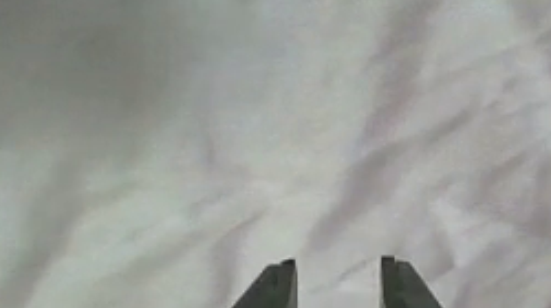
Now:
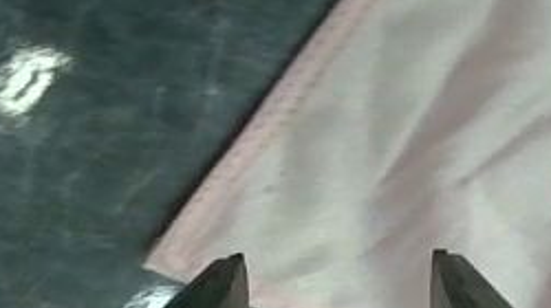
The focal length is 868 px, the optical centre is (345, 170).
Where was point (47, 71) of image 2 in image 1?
out of view
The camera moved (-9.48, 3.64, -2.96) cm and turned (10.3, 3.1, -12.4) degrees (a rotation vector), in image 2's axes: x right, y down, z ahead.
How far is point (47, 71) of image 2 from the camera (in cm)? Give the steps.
In image 1: out of view, so can't triangulate
Estimated depth ≈ 15.2 cm
